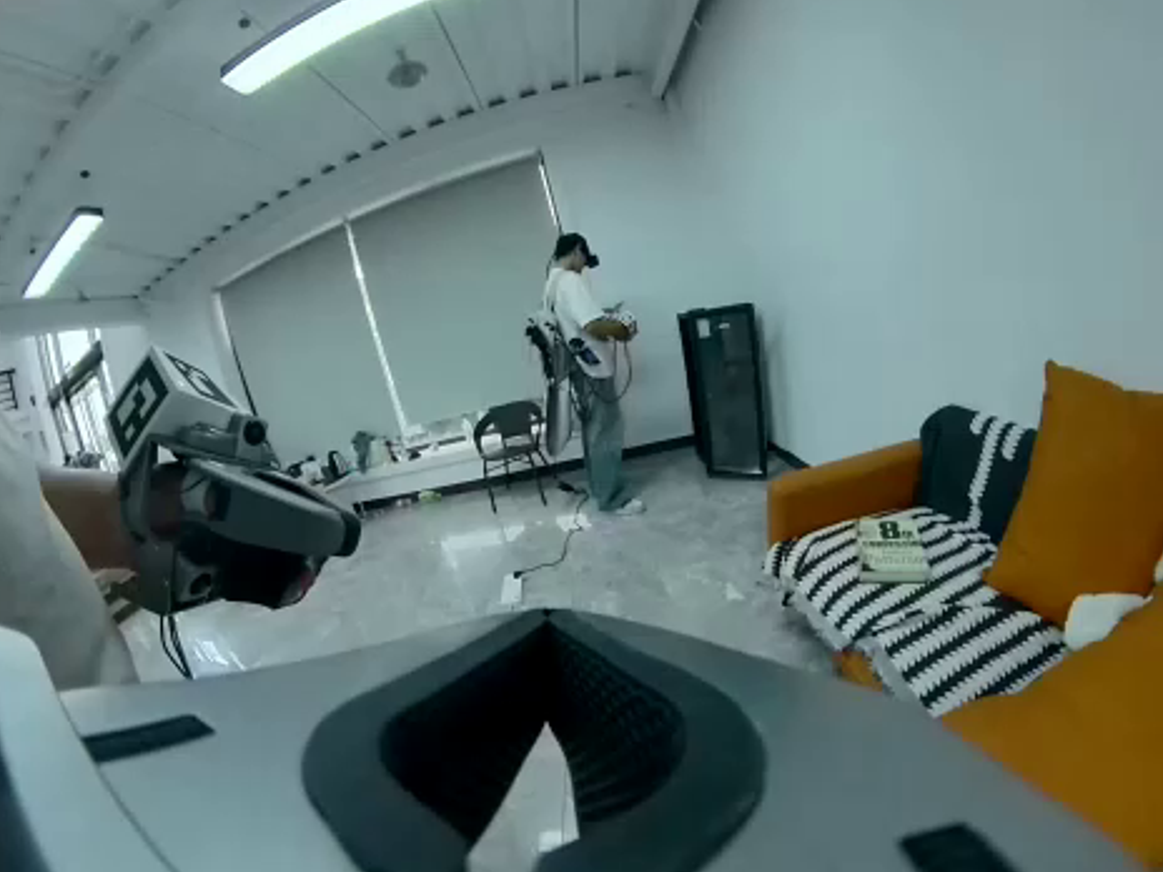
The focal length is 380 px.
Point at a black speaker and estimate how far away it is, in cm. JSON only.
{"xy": [725, 394], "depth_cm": 222.6}
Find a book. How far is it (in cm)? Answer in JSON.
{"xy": [901, 545], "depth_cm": 77.8}
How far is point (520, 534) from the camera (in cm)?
231.8
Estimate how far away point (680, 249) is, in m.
2.631
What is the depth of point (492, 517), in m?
2.642
